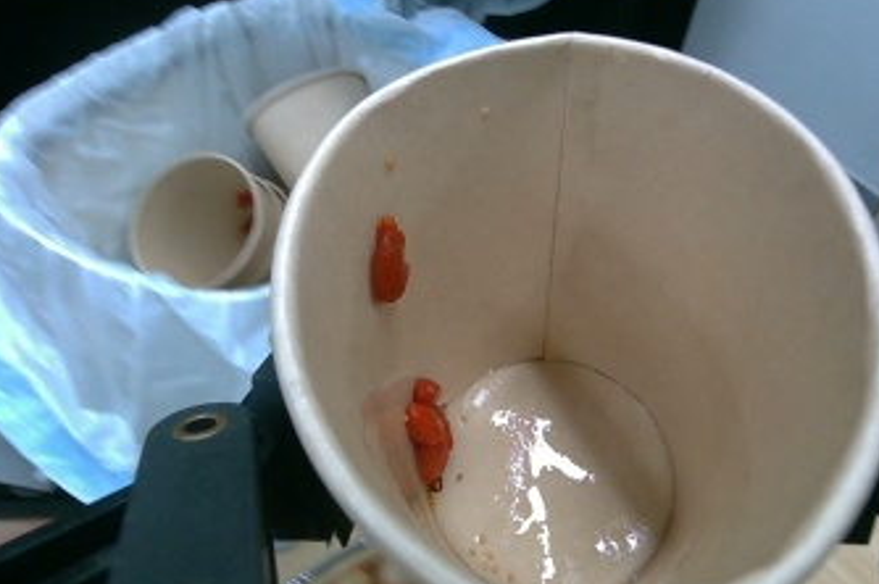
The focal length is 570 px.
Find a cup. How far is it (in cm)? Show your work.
Location: (301, 109)
Endpoints: (267, 151), (331, 71)
Apparent size = sqrt((331 - 267)^2 + (151 - 71)^2) = 102 px
Actual size ≈ 5.5 cm
Distance = focal length * actual size / apparent size = 570 * 5.5 / 102 = 30.7 cm
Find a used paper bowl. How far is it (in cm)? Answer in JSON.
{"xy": [630, 214], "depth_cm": 13.1}
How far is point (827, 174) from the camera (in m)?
0.08
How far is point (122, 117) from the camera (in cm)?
27.4
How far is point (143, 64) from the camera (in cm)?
27.5
